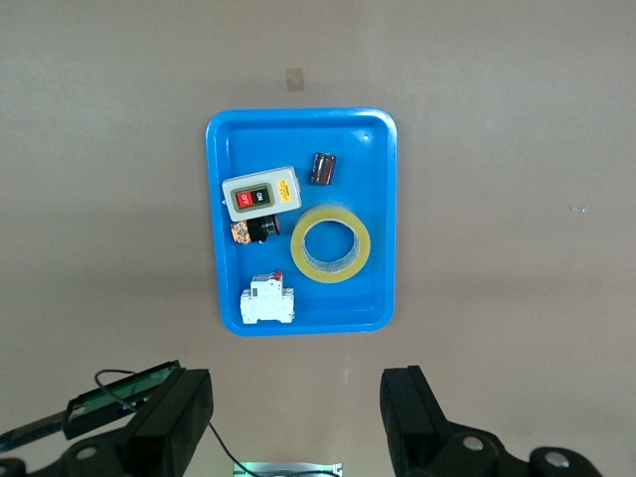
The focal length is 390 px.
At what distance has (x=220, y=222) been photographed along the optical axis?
1.799ft

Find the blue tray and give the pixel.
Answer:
(388,199)

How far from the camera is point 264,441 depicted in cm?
67.4

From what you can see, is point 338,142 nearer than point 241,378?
Yes

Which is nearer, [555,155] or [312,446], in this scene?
[555,155]

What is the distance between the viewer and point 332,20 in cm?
52.0

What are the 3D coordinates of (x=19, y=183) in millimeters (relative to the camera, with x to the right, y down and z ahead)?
(-436, -86, 551)

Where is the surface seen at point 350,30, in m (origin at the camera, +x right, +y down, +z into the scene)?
(0.040, -0.291, 0.523)

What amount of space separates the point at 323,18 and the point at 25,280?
1.926 ft

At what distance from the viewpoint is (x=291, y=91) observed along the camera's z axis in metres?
0.539

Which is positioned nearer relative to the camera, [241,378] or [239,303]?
[239,303]

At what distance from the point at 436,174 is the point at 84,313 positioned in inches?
23.10

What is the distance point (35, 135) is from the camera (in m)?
0.537

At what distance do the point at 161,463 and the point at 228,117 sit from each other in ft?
1.551

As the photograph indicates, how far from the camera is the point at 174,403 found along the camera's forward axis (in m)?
0.133

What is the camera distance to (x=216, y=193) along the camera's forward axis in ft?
1.764

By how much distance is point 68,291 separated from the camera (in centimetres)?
59.3

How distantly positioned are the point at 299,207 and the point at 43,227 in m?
0.383
